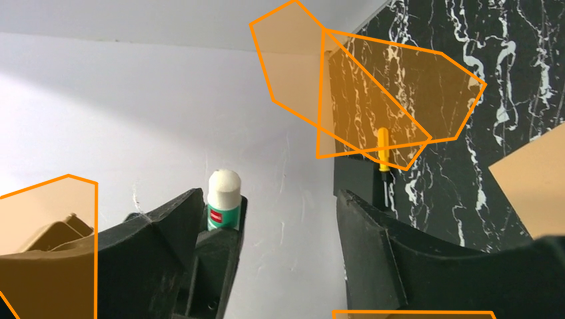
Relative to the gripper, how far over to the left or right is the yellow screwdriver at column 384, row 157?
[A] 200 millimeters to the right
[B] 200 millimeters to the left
A
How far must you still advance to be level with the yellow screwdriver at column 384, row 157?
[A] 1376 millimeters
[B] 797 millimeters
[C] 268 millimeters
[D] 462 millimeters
C
